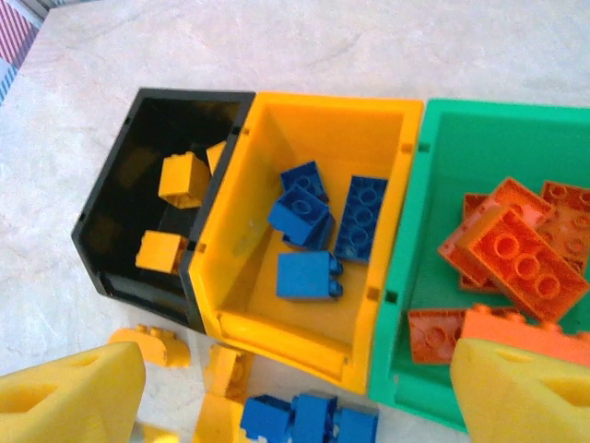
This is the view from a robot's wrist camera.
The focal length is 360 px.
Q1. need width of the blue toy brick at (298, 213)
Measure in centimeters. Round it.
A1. 4 centimeters

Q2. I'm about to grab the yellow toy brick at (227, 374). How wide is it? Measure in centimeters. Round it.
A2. 3 centimeters

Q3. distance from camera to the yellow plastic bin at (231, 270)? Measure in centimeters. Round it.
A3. 26 centimeters

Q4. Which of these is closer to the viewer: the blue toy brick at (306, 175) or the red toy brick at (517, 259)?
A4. the red toy brick

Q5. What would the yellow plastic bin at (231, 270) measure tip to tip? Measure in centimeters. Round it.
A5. 18 centimeters

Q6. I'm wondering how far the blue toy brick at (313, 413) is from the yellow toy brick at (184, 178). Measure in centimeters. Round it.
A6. 22 centimeters

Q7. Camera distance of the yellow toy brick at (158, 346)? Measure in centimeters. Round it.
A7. 28 centimeters

